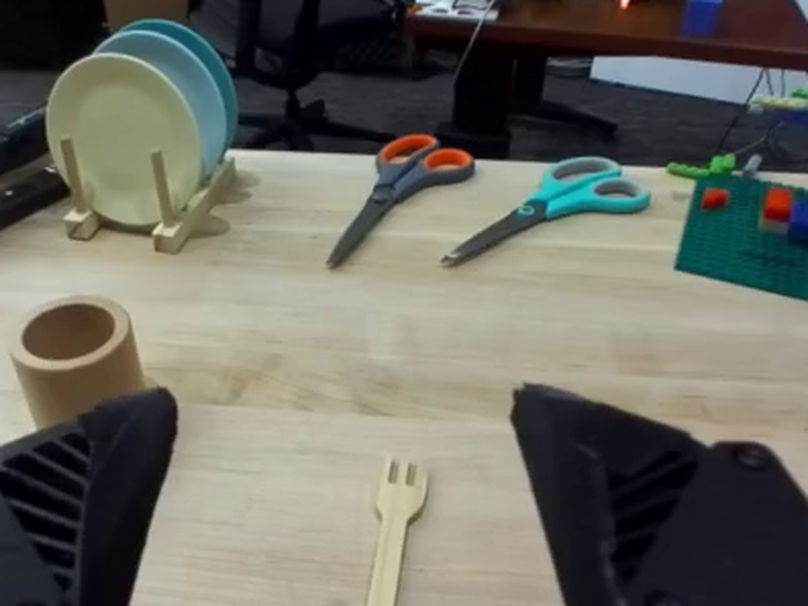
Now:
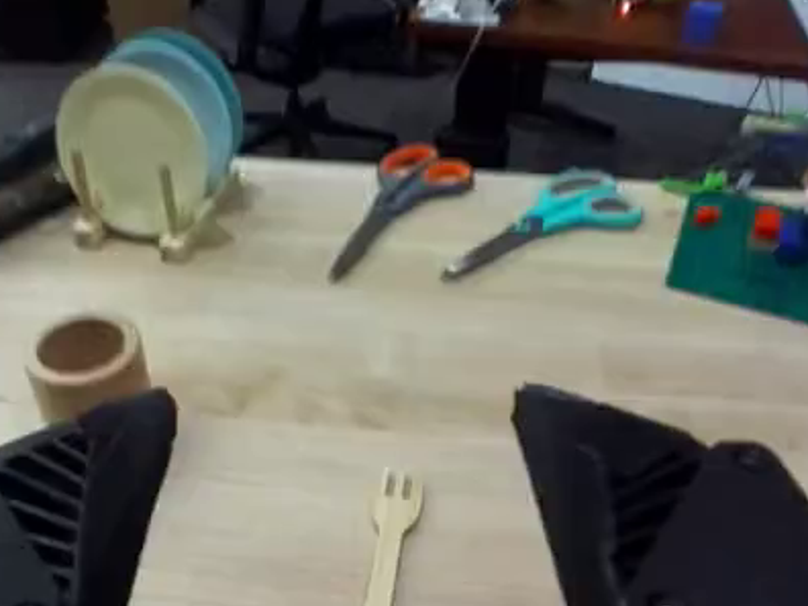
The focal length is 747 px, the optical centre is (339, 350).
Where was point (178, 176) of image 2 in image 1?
[171, 163]
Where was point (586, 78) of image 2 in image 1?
[586, 76]
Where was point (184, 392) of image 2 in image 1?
[179, 383]
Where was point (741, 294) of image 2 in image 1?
[753, 276]
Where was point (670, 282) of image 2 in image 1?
[678, 265]
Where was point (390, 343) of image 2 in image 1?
[391, 329]
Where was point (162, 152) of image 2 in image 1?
[154, 139]
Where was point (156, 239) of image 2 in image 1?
[149, 230]
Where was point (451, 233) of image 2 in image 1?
[453, 220]
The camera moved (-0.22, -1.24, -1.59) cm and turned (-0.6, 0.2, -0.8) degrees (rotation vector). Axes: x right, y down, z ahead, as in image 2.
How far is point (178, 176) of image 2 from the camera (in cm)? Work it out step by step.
Same point in image 1: (171, 163)
Lens distortion: small
Without the rotation = (171, 163) rotated by (0.6, -0.2, 0.8) degrees = (170, 152)
Parallax in y = 152 - 176 = -24 px
Pixels from centre = 152 - 350 = -198 px
Depth = (focal length * move down - pixels from centre * move ahead) / parallax = (747 * (-1.24) - (-198) * (-1.59)) / (-24) = (-926.28 - 314.82) / (-24) = -1241.1 / (-24) = 51.7 cm
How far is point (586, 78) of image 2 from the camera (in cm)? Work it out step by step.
Same point in image 1: (586, 76)
Lens distortion: small
Without the rotation = (586, 76) rotated by (0.6, -0.2, 0.8) degrees = (588, 71)
Parallax in y = 71 - 78 = -7 px, too small to triangulate
Depth by eye ≈ 292.5 cm
